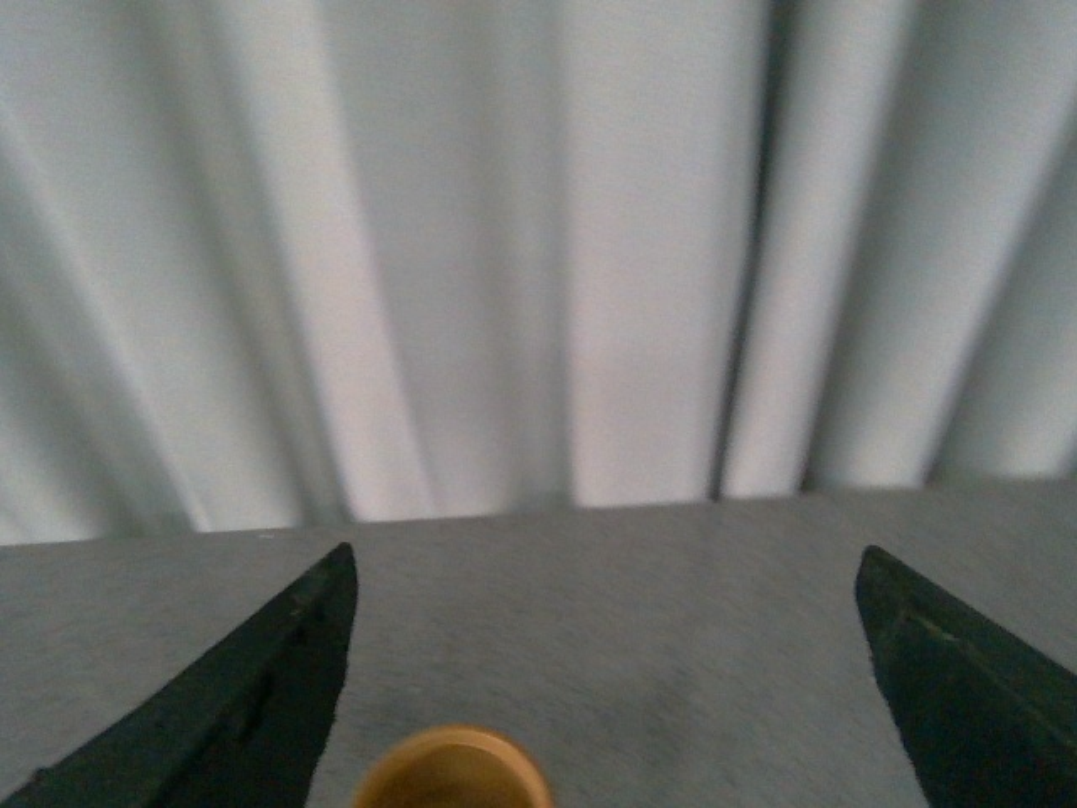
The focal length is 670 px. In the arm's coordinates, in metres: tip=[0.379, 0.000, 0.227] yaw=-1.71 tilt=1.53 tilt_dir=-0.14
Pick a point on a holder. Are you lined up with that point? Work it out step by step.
Holder: pixel (451, 766)
Spot straight below the gripper: below the picture
Gap right in the picture ≈ -0.058 m
Gap up in the picture ≈ 0.083 m
Picture right, in the arm's axes = (cos(yaw), sin(yaw)) = (cos(-1.71), sin(-1.71)) = (-0.139, -0.990)
Picture up, in the arm's axes = (-sin(yaw), cos(yaw)) = (0.990, -0.139)
Move = gap right × picture right + gap up × picture up = -0.058 × (-0.139, -0.990) + 0.083 × (0.990, -0.139) = (0.090, 0.046) m
Goal = tip + move = (0.379, 0.000) + (0.090, 0.046) = (0.469, 0.046) m
Distance to move = √(0.090² + 0.046²) = 0.101 m
Lined up (within 0.02 m)? 0.101 ≥ 0.02, so no
